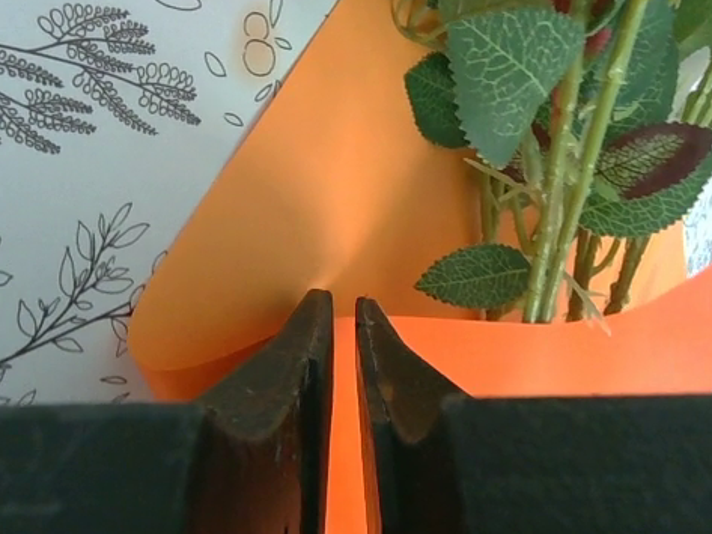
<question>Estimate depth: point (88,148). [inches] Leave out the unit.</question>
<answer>4.0</answer>
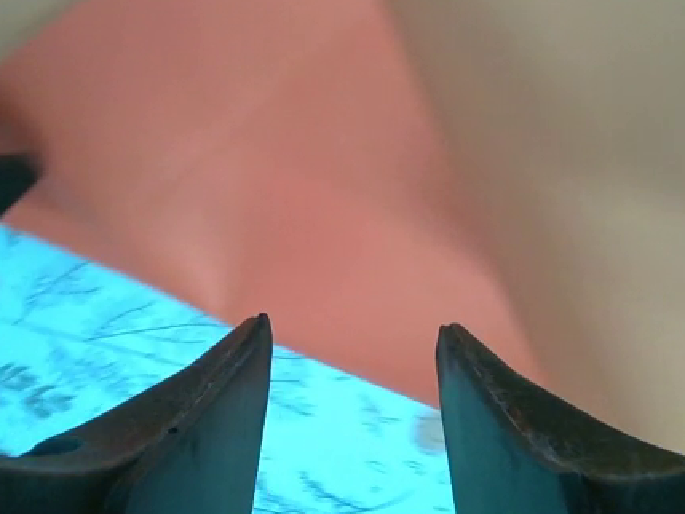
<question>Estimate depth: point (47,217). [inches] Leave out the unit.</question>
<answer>11.9</answer>
